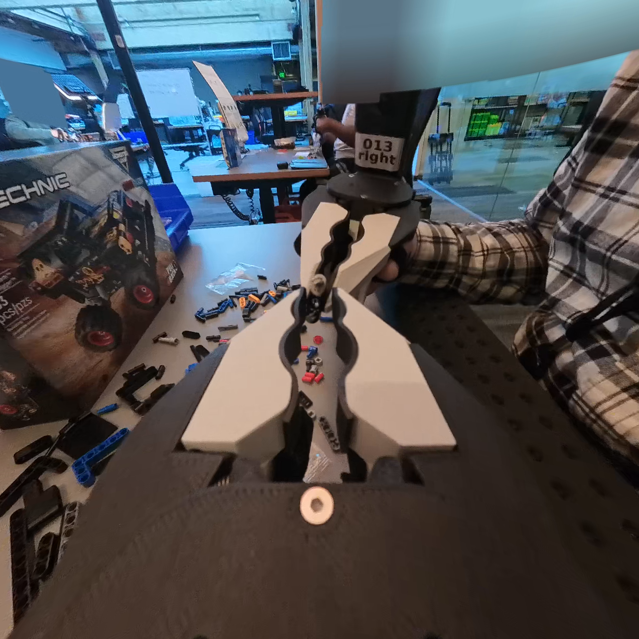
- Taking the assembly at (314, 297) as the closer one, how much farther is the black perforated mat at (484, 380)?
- approximately 8.4 cm
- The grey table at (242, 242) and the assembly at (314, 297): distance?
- approximately 46.0 cm
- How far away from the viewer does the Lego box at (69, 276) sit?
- approximately 23.8 cm
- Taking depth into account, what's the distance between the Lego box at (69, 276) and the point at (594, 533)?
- approximately 41.4 cm
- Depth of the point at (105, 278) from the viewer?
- approximately 27.8 cm
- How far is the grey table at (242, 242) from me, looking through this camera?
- approximately 55.4 cm
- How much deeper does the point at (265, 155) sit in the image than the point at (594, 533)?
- approximately 184.1 cm
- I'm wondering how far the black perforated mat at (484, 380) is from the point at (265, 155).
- approximately 223.2 cm
